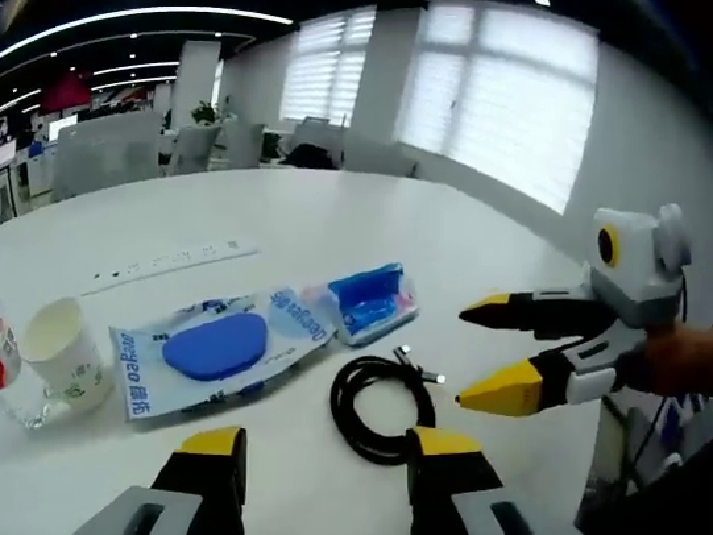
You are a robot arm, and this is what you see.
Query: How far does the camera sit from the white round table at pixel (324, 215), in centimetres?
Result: 58.7 cm
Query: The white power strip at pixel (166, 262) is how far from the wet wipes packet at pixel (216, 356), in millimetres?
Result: 219 mm
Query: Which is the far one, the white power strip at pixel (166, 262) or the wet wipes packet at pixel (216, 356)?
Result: the white power strip
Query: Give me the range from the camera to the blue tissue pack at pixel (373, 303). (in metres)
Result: 0.353 m
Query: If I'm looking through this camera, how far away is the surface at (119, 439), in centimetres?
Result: 13.9 cm
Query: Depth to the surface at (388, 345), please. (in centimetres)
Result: 30.9 cm
